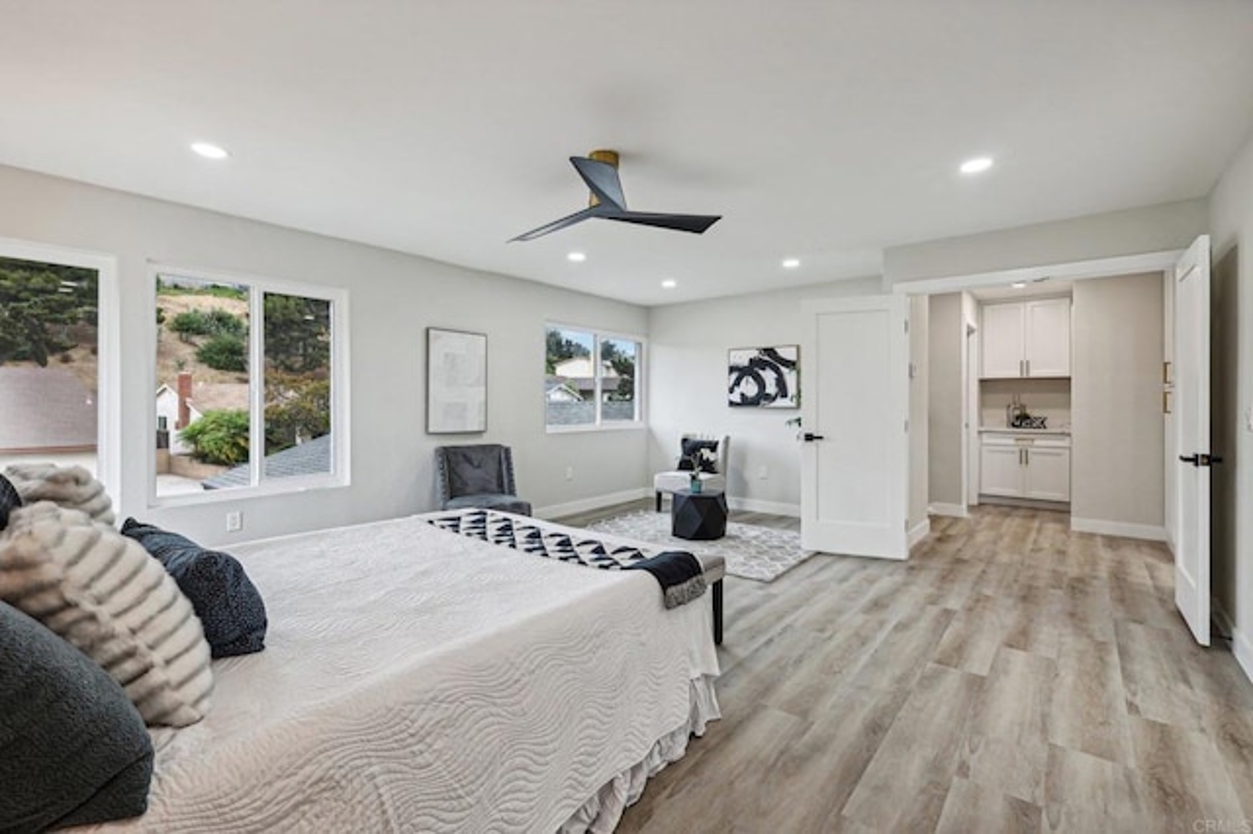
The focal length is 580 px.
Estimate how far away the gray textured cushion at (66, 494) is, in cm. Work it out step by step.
Opposite edges: (3, 475), (111, 498)
Real size ≈ 34.5 cm
Size in the image = √((111 - 3)² + (498 - 475)²) = 110 px
Depth = focal length × real size / size in the image = 580 × 34.5 / 110 = 181.9 cm
